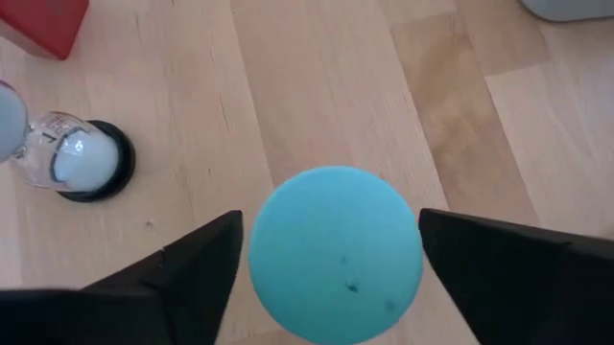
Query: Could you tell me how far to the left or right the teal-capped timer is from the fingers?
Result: The sideways correction needed to align the end effector with the teal-capped timer is 0.003 m to the left.
